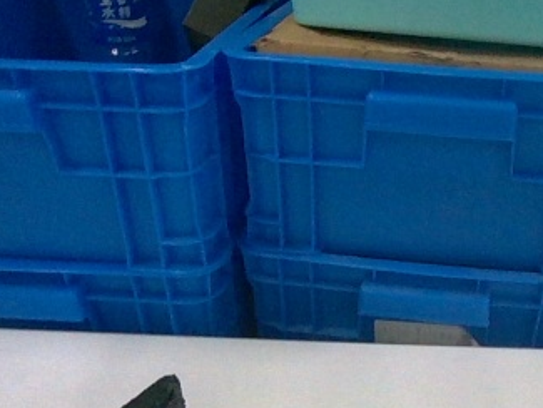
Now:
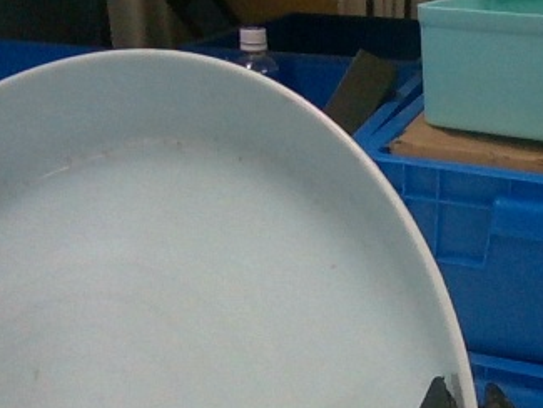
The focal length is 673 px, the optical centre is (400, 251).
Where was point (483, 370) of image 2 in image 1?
[371, 273]
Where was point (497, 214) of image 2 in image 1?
[370, 109]
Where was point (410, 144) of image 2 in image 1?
[277, 42]
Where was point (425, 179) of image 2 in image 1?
[294, 77]
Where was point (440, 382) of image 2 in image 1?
on the gripper
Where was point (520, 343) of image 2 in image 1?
[407, 244]
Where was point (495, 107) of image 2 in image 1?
[366, 1]
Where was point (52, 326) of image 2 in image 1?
out of view
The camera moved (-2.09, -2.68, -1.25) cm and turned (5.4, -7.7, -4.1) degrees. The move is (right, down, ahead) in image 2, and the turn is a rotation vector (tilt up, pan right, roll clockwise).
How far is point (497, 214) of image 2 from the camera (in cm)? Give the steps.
In image 1: (370, 109)
Lens distortion: small
Without the rotation = (370, 109) rotated by (-5.4, 7.7, 4.1) degrees = (468, 175)
Parallax in y = 175 - 214 = -39 px
Pixels from centre = 175 - 251 = -76 px
Depth = (focal length * move down - pixels from centre * move ahead) / parallax = (673 * (-2.68) - (-76) * (-1.25)) / (-39) = (-1803.64 - 95) / (-39) = -1898.64 / (-39) = 48.7 cm
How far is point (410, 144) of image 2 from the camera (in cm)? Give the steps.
In image 1: (277, 42)
Lens distortion: small
Without the rotation = (277, 42) rotated by (-5.4, 7.7, 4.1) degrees = (383, 107)
Parallax in y = 107 - 144 = -37 px
Pixels from centre = 107 - 251 = -144 px
Depth = (focal length * move down - pixels from centre * move ahead) / parallax = (673 * (-2.68) - (-144) * (-1.25)) / (-37) = (-1803.64 - 180) / (-37) = -1983.64 / (-37) = 53.6 cm
